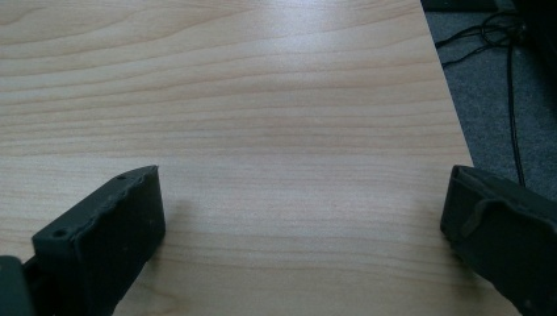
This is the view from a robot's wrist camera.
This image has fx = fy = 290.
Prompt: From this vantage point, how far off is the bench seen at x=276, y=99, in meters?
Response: 0.119 m.

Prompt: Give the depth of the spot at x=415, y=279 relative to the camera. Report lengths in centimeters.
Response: 8.7 cm.

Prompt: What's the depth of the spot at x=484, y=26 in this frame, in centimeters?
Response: 98.8 cm.

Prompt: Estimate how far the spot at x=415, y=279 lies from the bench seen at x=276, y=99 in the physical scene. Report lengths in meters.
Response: 0.082 m.

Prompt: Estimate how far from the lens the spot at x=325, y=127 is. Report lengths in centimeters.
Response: 11.2 cm.

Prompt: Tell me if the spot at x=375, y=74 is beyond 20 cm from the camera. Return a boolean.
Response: False

